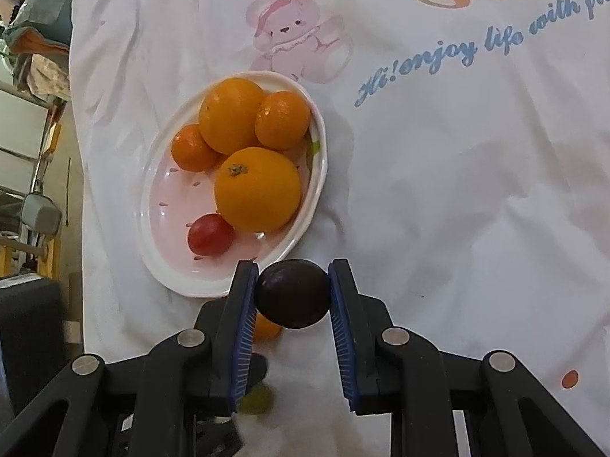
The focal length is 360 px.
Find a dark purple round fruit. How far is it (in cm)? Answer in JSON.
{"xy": [293, 294], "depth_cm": 10.9}
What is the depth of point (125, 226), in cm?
33.4
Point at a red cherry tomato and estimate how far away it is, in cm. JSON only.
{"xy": [210, 233], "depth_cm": 26.7}
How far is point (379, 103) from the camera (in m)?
0.230
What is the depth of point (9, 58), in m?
1.907
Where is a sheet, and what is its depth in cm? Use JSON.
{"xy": [509, 202], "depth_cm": 17.6}
